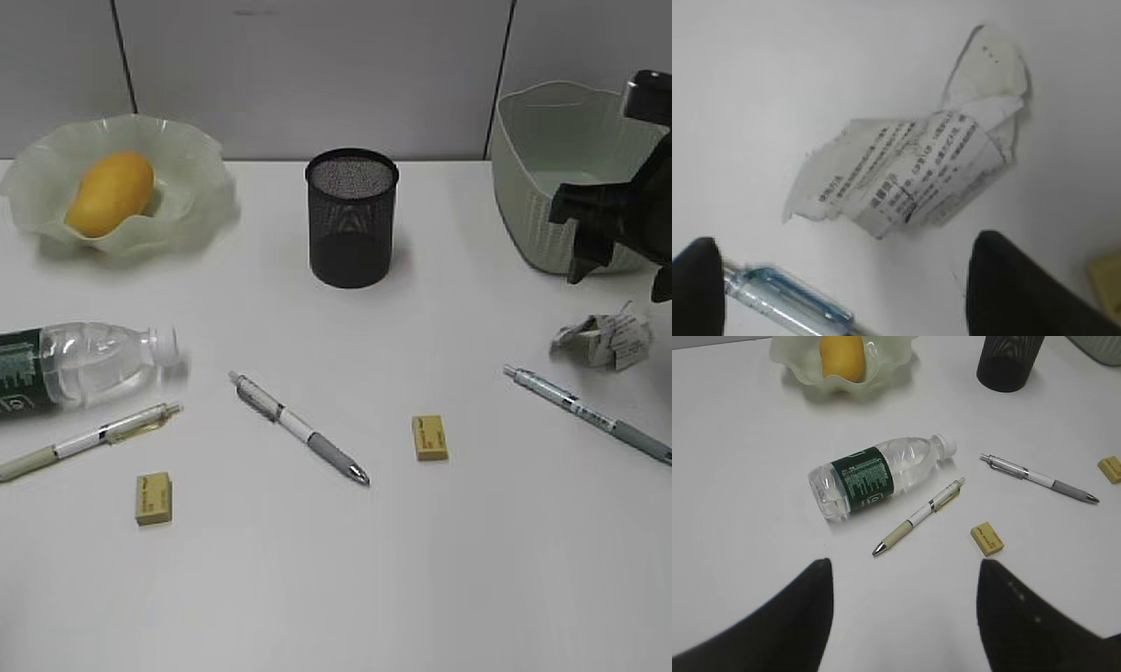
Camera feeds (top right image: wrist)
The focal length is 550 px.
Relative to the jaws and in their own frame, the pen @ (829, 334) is 0 inches to the left, 3 inches down and 2 inches forward.
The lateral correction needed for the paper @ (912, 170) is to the right.
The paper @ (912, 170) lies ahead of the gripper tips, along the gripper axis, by 2 inches.
